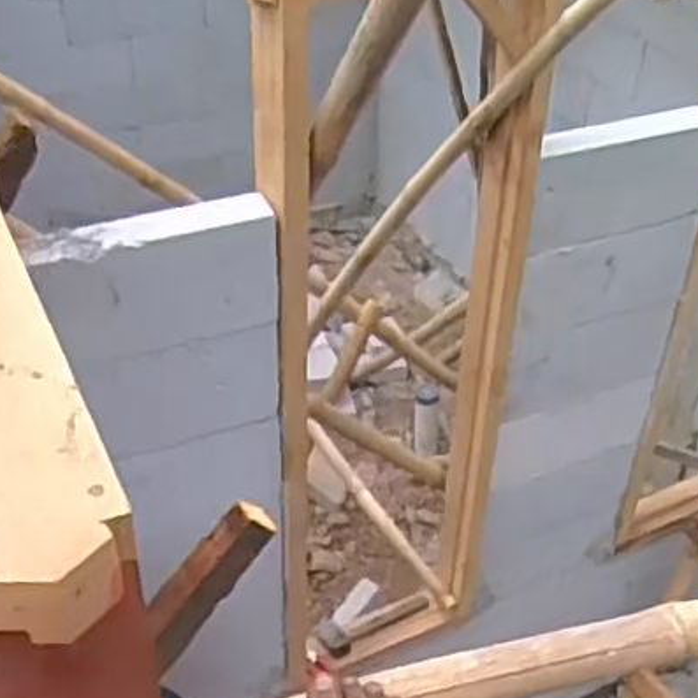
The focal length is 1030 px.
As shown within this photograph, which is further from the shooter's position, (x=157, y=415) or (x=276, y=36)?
(x=157, y=415)

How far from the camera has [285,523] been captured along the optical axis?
1919 mm

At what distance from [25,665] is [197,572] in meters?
0.160

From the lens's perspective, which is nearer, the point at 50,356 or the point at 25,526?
the point at 25,526

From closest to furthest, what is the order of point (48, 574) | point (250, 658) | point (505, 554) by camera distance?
point (48, 574) < point (250, 658) < point (505, 554)

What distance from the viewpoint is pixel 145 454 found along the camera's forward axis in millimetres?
1664

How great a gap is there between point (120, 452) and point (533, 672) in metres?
0.895

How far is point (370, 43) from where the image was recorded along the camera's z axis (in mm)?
1267

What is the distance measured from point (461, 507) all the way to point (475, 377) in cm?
35.6

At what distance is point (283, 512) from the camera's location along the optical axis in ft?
6.262

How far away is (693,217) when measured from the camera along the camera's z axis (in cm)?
193.5

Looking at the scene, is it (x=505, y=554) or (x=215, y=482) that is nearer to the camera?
(x=215, y=482)

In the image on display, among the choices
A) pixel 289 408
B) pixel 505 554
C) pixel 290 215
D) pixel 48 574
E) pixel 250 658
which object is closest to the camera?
pixel 48 574

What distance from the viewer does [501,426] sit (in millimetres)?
2044

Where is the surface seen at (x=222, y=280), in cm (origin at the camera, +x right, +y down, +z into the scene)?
(-19.0, -10.3, 156.5)

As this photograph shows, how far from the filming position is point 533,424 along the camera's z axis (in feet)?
6.870

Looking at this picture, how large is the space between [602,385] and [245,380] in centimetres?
83.2

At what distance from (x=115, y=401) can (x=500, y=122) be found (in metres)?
0.745

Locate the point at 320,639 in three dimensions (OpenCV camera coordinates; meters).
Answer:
(-0.063, 0.649, 2.292)

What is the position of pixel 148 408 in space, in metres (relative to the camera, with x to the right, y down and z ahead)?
(-0.313, 0.094, 1.621)

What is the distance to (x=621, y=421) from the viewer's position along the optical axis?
2208 mm

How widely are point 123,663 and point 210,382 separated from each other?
41.20 inches

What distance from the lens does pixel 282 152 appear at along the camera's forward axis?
57.96 inches
